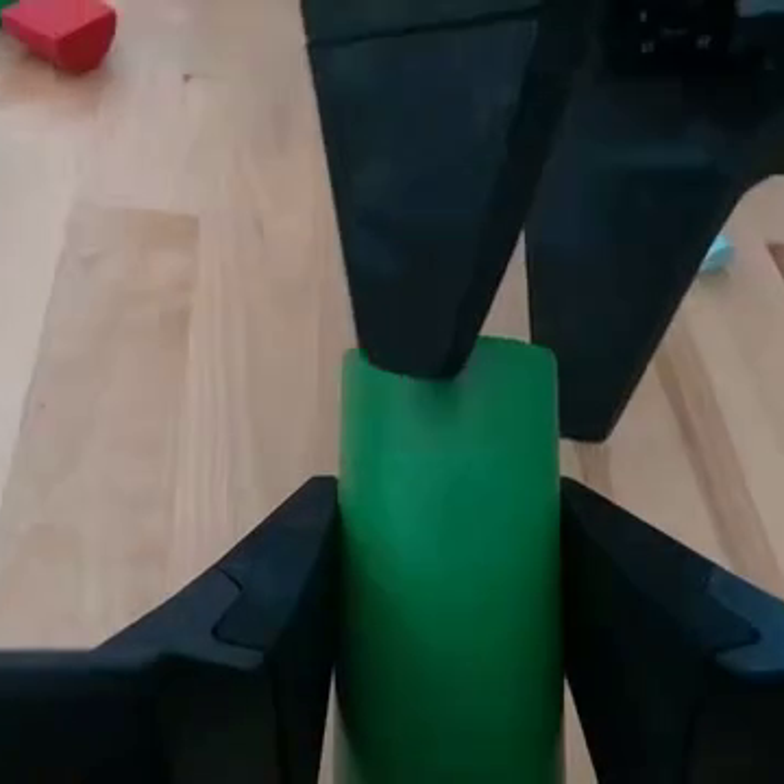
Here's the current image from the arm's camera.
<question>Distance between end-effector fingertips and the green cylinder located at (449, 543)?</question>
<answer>about 1.1 inches</answer>
